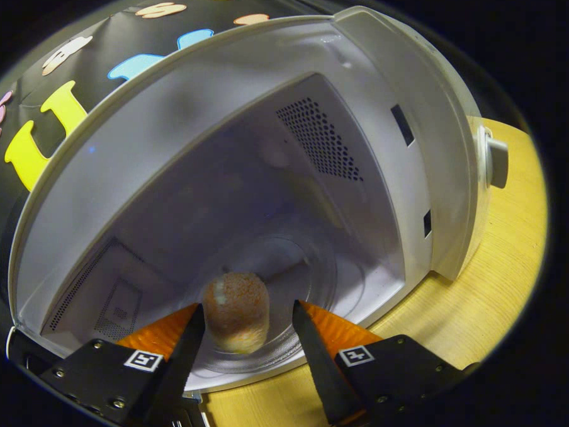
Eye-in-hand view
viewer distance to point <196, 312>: 11.1 cm
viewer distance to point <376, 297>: 14.8 cm
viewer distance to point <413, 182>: 9.4 cm
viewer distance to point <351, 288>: 16.9 cm
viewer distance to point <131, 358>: 3.9 cm
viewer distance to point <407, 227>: 11.2 cm
